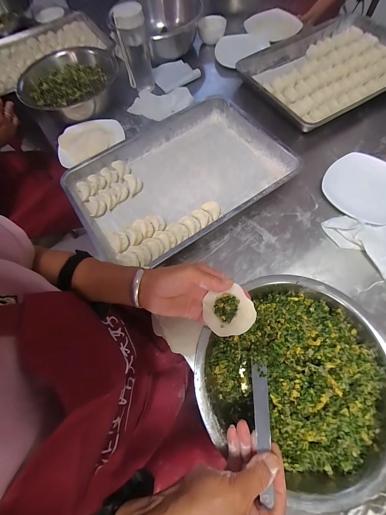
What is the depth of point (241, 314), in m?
0.31
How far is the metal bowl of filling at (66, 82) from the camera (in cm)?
67.7
